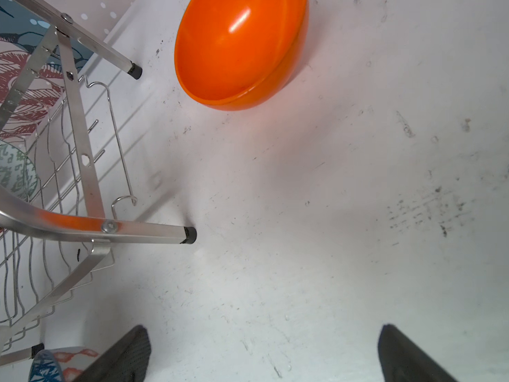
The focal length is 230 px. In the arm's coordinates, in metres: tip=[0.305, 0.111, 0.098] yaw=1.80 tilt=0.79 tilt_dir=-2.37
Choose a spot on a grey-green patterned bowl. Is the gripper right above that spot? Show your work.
Grey-green patterned bowl: at (9, 166)
Spot straight below the gripper: (317, 298)
Gap right in the picture ≈ -0.398 m
Gap up in the picture ≈ 0.140 m
Picture right, in the arm's axes = (cos(yaw), sin(yaw)) = (cos(1.80), sin(1.80)) = (-0.227, 0.974)
Picture up, in the arm's axes = (-sin(yaw), cos(yaw)) = (-0.974, -0.227)
Move = gap right * picture right + gap up * picture up = -0.398 * (-0.227, 0.974) + 0.140 * (-0.974, -0.227) = (-0.046, -0.419) m
Target = tip + move = (0.305, 0.111) + (-0.046, -0.419) = (0.259, -0.308) m
Distance to move = sqrt((-0.046)^2 + (-0.419)^2) = 0.422 m
Lined up (within 0.02 m)? 0.422 >= 0.02, so no
